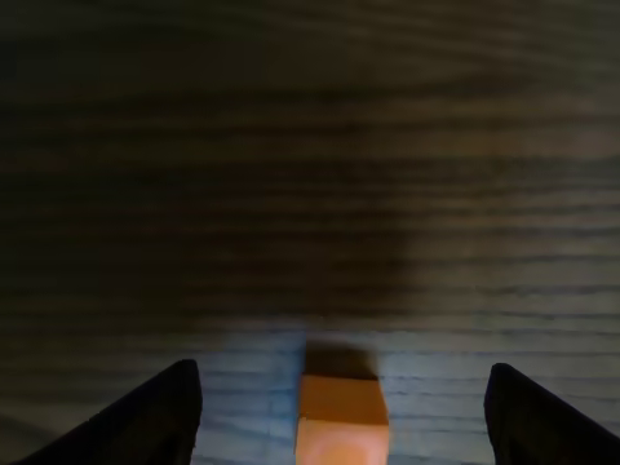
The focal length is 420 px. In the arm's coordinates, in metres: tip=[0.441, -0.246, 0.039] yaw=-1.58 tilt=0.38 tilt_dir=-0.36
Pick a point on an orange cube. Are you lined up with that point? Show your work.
Orange cube: pixel (344, 420)
Going straight down, the gripper lands at: (329, 322)
Error right in the picture: about 0.003 m
Error up in the picture: about -0.021 m
Picture right, in the arm's axes = (cos(yaw), sin(yaw)) = (cos(-1.58), sin(-1.58)) = (-0.009, -1.000)
Picture up, in the arm's axes = (-sin(yaw), cos(yaw)) = (1.000, -0.009)
Move = error right * picture right + error up * picture up = 0.003 * (-0.009, -1.000) + (-0.021) * (1.000, -0.009) = (-0.021, -0.003) m
Goal = tip + move = (0.441, -0.246) + (-0.021, -0.003) = (0.420, -0.249) m
Distance to move = sqrt((-0.021)^2 + (-0.003)^2) = 0.021 m
Lined up (within 0.02 m)? 0.021 >= 0.02, so no
